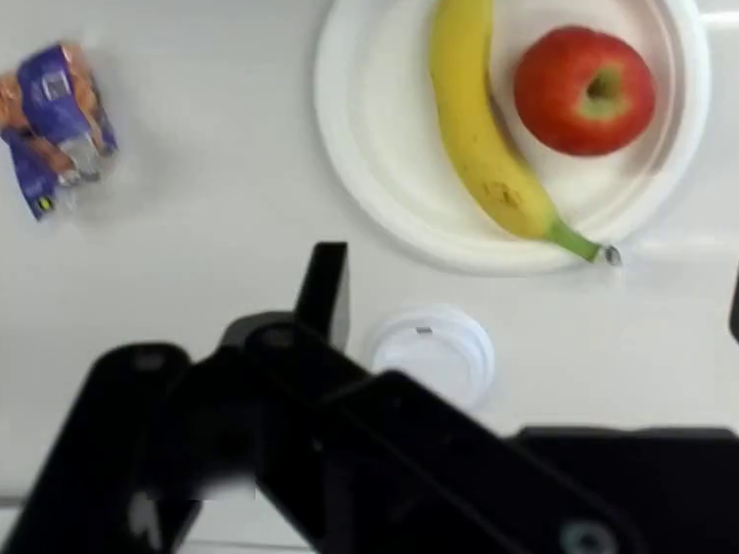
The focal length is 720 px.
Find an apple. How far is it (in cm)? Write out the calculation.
Position in the image: (581, 72)
Opposite edges: (515, 70), (652, 115)
Size in pixels = sqrt((652 - 515)^2 + (115 - 70)^2) = 144 px
Real size ≈ 7.7 cm
Distance = focal length * real size / size in pixels = 720 * 7.7 / 144 = 38.5 cm
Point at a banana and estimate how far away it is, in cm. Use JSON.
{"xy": [499, 178], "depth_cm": 42.6}
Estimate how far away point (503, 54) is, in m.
0.423
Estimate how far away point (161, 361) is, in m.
0.111
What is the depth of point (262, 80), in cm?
45.1
